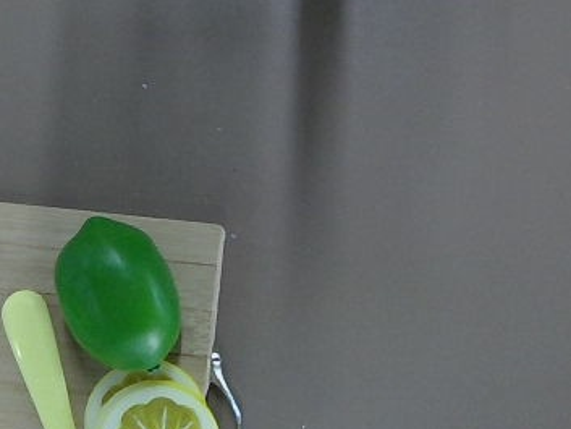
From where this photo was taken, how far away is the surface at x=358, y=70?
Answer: 39.5 centimetres
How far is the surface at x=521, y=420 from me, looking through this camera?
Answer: 38.0 centimetres
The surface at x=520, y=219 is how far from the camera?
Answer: 39.0 centimetres
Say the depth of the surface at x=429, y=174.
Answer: 39.1 centimetres
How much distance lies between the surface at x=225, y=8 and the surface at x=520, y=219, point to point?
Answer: 19.1 centimetres
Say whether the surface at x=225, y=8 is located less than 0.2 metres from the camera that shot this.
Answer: no
